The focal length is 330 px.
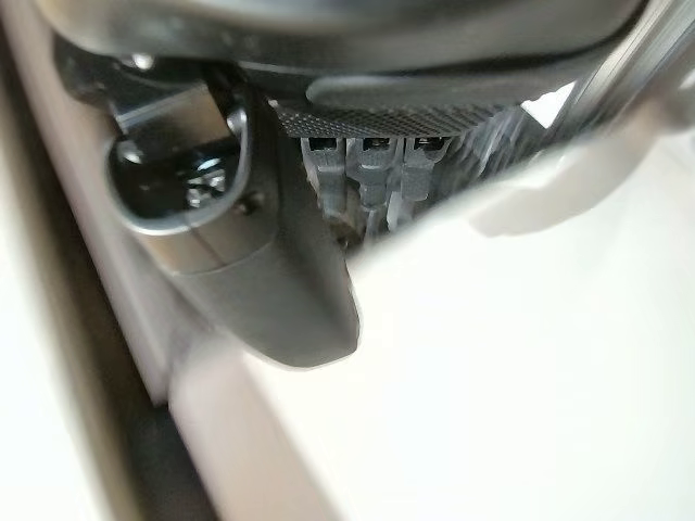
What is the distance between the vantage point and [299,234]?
0.07 m

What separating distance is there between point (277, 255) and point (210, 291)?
15 mm

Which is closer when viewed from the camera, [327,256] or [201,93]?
[201,93]

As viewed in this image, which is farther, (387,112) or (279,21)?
(387,112)

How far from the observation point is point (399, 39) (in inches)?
1.90

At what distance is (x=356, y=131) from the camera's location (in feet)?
0.26

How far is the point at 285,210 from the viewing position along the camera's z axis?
63mm

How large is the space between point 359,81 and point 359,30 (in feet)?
0.04

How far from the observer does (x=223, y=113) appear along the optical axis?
0.05 meters

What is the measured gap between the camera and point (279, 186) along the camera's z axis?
0.06m

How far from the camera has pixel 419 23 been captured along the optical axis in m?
0.05

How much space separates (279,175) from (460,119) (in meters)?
0.04

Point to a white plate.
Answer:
(489, 358)

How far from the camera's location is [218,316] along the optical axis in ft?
0.24

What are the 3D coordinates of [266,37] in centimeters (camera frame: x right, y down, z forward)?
(-1.1, -3.3, 4.6)

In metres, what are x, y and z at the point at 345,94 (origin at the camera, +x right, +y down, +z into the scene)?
(0.000, -0.033, 0.061)

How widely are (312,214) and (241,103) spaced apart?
0.03 m
